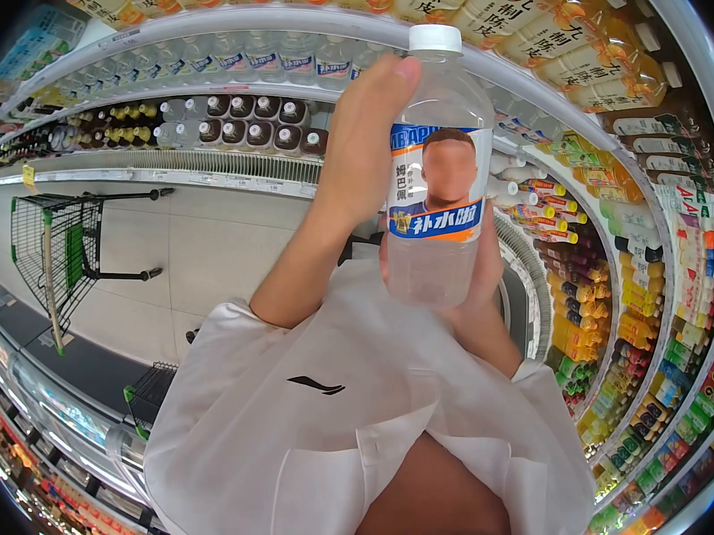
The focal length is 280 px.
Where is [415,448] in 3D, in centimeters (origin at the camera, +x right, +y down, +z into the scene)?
(4.4, 13.9, 17.3)

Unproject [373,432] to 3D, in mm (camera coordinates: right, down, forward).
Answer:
(10, 108, 156)

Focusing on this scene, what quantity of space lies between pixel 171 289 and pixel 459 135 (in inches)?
68.24

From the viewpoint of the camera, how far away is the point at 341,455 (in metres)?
0.141

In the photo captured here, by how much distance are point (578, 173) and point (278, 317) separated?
2.736ft

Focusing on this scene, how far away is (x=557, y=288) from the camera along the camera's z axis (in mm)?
1068

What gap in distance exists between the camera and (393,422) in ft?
0.541

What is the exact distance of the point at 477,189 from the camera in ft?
0.458

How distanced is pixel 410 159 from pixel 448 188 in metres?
0.026

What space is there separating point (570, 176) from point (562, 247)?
384mm

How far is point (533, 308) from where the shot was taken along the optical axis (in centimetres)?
117.1

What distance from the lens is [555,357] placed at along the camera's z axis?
48.44 inches

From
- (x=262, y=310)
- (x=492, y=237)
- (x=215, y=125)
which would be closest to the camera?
(x=492, y=237)

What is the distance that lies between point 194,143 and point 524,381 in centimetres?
100.5

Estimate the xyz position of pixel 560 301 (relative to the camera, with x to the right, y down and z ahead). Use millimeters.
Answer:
(1009, 171, 1083)

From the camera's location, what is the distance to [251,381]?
0.194 m

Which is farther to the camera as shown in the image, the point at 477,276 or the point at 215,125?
the point at 215,125

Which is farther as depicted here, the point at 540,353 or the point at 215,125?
the point at 540,353

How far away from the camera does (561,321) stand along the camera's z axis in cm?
113.2

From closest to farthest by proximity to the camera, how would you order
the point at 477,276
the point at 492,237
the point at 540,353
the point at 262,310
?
1. the point at 492,237
2. the point at 477,276
3. the point at 262,310
4. the point at 540,353

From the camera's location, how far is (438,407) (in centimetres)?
21.8

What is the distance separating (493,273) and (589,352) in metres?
1.463

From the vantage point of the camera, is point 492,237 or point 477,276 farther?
point 477,276
